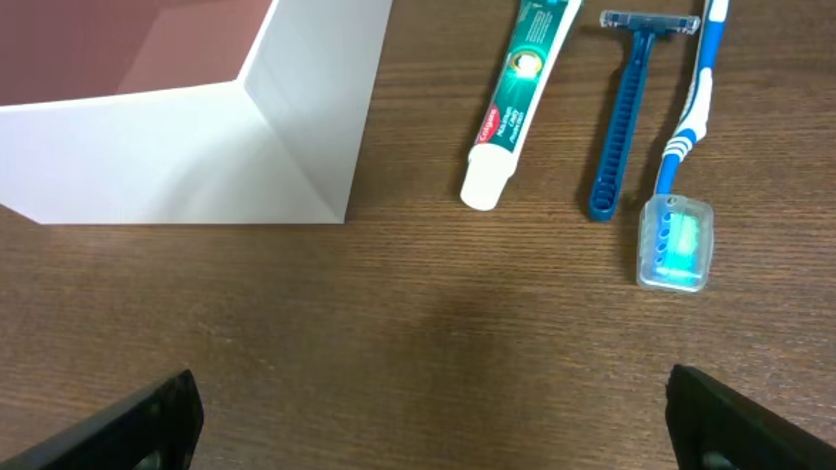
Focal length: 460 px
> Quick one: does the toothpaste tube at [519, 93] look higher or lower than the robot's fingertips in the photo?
higher
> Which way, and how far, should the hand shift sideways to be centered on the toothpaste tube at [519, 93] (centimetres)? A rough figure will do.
right 4 cm
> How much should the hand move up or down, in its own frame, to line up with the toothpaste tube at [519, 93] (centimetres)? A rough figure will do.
up 4 cm
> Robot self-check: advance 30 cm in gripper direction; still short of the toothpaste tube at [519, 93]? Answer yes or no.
no
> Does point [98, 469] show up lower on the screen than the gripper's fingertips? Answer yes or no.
yes
